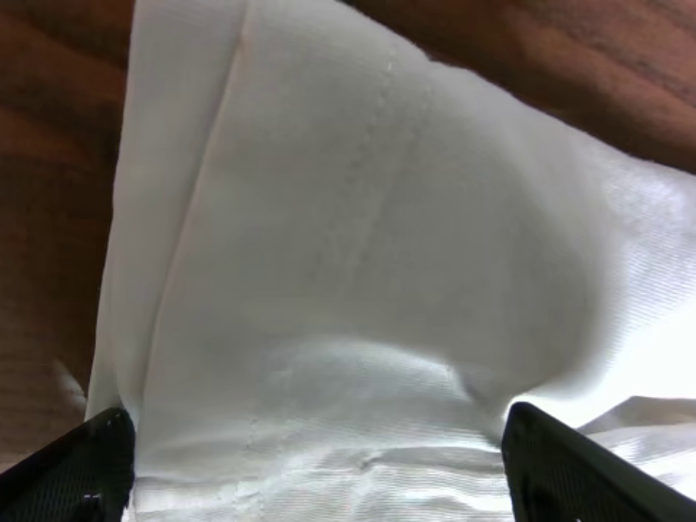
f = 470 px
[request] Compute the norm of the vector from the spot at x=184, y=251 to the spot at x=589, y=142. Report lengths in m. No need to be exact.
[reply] 0.08 metres.
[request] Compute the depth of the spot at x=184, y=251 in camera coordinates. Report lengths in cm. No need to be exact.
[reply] 8 centimetres.
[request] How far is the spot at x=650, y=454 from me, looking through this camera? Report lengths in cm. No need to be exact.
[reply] 14 centimetres.
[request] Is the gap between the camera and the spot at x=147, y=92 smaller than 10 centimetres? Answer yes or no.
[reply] Yes.
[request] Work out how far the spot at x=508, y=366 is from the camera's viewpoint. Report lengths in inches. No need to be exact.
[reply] 4 inches.
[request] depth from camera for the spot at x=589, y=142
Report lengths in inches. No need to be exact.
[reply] 4 inches.
